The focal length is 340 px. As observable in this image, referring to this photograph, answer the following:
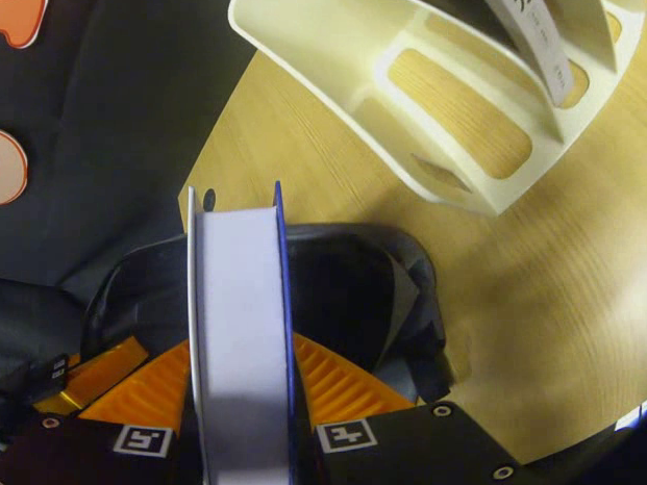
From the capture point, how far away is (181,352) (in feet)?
0.407

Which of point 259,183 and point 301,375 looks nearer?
point 301,375

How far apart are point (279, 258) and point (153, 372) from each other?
0.070m

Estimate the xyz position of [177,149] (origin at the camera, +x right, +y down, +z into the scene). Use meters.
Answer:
(-0.309, -0.227, 0.642)

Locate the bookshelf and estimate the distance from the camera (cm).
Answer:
(398,40), 29.3 cm

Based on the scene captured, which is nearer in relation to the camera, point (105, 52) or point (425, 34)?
point (425, 34)

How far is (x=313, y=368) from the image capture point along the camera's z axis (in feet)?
0.393

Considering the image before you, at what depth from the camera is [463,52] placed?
0.247m

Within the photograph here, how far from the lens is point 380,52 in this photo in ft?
0.993

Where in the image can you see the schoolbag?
(355,288)

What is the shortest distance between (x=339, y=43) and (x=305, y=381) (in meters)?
0.322

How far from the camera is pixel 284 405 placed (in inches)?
4.38

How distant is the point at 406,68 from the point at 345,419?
341 mm

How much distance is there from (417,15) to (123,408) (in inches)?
16.31

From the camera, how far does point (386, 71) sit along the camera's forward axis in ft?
1.028

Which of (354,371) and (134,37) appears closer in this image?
(354,371)

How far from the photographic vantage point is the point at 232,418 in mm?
106

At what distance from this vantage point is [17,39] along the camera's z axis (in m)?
0.228

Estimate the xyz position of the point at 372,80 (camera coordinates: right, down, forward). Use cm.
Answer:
(6.2, -18.9, 31.6)

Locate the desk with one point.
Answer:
[604,257]
